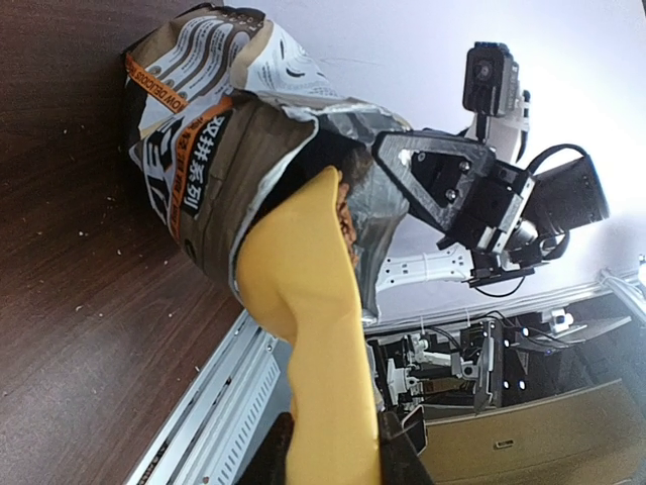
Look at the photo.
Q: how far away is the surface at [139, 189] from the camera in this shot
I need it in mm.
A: 306 mm
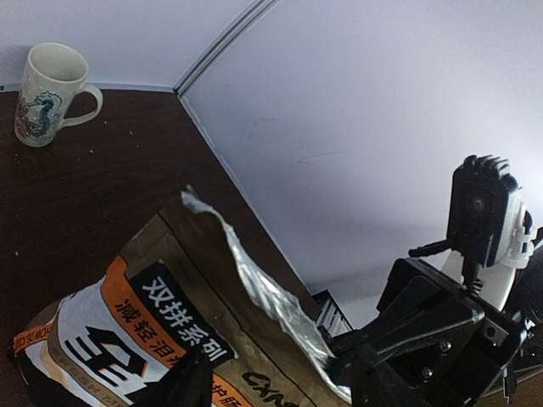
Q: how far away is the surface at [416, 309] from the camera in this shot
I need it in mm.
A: 134 mm
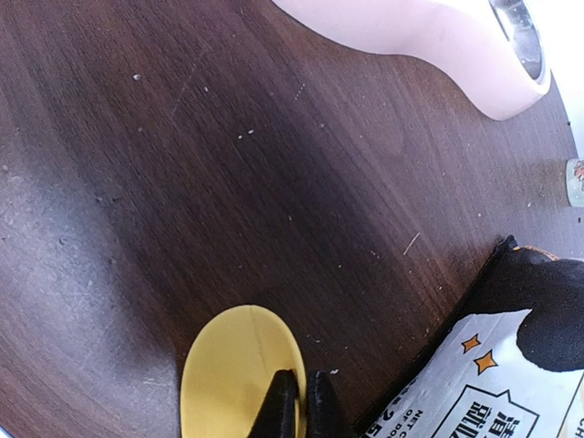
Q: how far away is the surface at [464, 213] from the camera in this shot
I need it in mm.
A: 206 mm
